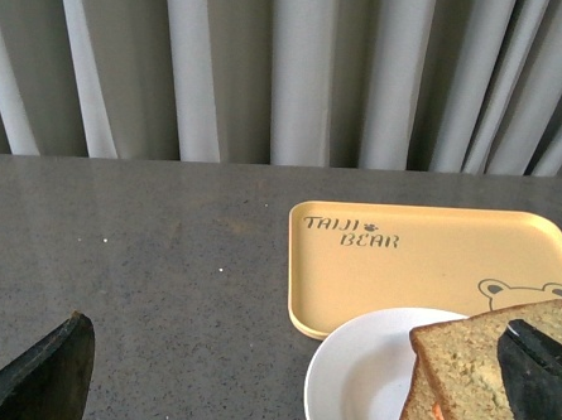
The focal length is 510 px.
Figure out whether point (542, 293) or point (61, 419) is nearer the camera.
point (61, 419)

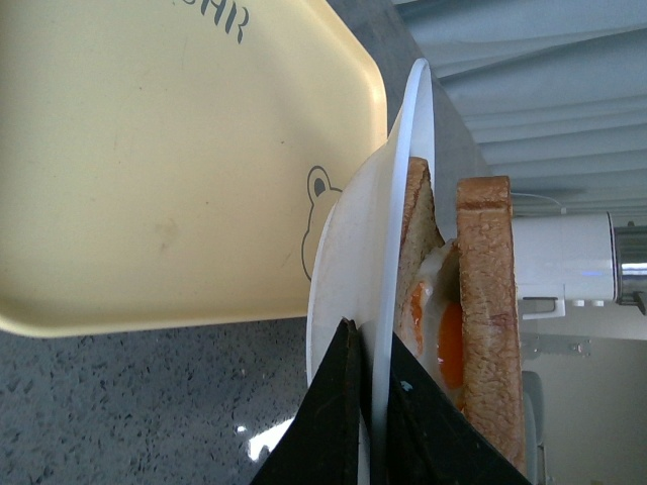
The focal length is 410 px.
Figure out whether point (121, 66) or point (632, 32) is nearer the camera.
point (121, 66)

